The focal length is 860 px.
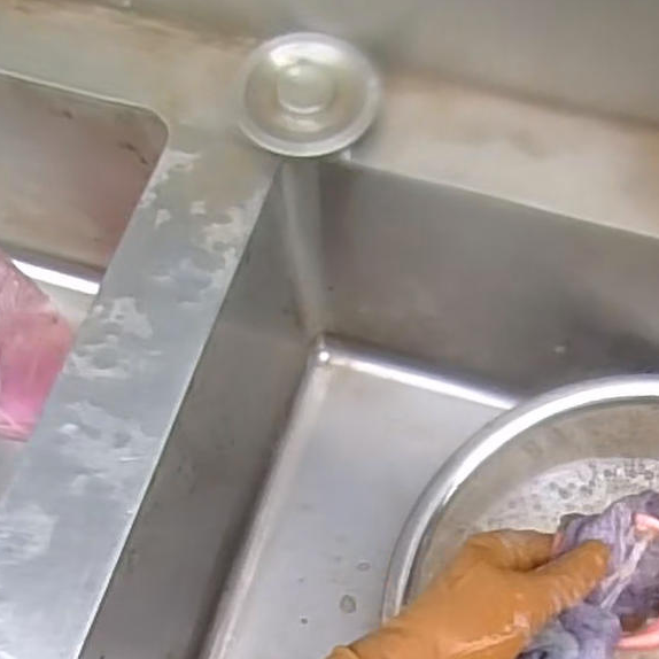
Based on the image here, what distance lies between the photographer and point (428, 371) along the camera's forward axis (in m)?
0.706

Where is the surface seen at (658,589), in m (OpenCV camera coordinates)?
(0.160, 0.125, 0.394)

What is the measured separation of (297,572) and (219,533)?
66mm

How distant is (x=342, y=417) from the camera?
2.269 ft

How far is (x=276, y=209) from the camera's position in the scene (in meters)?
0.530

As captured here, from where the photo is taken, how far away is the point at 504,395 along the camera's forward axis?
27.34 inches

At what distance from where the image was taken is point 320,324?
2.231ft

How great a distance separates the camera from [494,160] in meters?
0.516

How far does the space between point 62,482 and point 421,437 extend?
33.1 centimetres

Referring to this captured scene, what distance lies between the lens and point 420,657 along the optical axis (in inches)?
12.86

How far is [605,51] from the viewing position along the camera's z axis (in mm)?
518

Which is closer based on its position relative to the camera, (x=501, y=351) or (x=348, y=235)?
(x=348, y=235)

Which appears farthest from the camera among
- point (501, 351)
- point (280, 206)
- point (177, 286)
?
point (501, 351)

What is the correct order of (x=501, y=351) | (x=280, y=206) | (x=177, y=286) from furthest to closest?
(x=501, y=351), (x=280, y=206), (x=177, y=286)

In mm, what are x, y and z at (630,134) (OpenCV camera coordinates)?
(171, -107, 503)

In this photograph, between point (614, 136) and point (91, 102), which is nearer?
point (614, 136)

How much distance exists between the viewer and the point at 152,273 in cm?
48.8

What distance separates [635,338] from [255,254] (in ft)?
0.858

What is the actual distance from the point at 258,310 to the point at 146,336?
0.101m

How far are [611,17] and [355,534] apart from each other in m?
0.388

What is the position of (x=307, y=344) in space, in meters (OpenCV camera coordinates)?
(-0.017, 0.014, 0.688)

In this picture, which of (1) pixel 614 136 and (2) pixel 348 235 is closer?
(1) pixel 614 136

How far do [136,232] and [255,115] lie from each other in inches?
3.75
